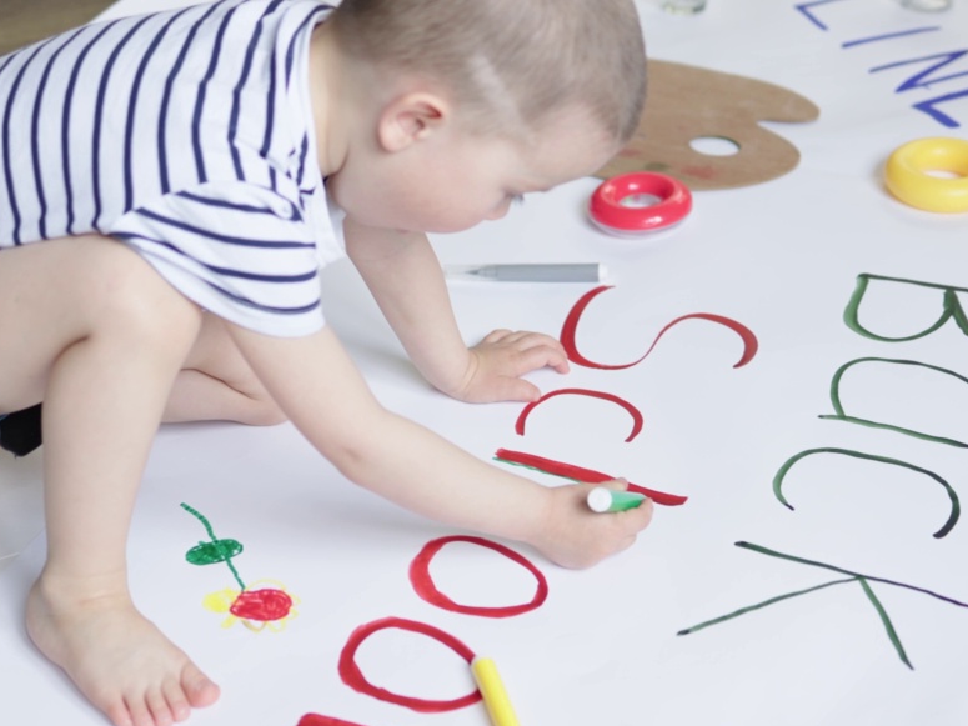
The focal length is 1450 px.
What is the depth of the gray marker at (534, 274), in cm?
122.5
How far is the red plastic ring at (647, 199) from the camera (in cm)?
129.2
